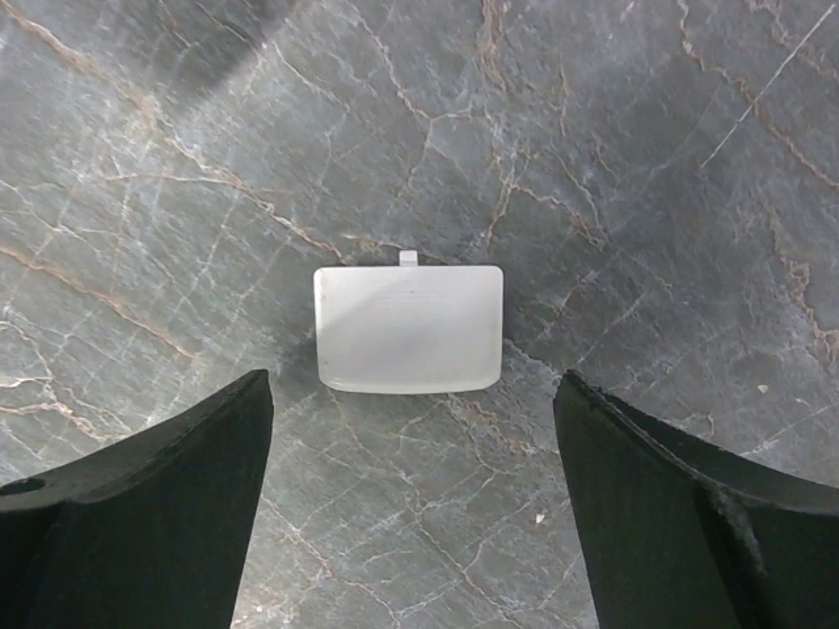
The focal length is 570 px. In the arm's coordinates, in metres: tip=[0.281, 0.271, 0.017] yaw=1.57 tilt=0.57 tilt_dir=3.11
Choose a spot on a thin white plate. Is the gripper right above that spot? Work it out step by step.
Thin white plate: pixel (408, 317)
Where the gripper would land: (413, 368)
Gap right in the picture ≈ -0.001 m
Gap up in the picture ≈ 0.015 m
Picture right, in the arm's axes = (cos(yaw), sin(yaw)) = (cos(1.57), sin(1.57)) = (0.001, 1.000)
Picture up, in the arm's axes = (-sin(yaw), cos(yaw)) = (-1.000, 0.001)
Move = gap right · picture right + gap up · picture up = -0.001 · (0.001, 1.000) + 0.015 · (-1.000, 0.001) = (-0.015, -0.001) m
Target = tip + move = (0.281, 0.271) + (-0.015, -0.001) = (0.266, 0.270) m
Length of the move = √((-0.015)² + (-0.001)²) = 0.015 m
Lined up (within 0.02 m)? 0.015 < 0.02, so yes
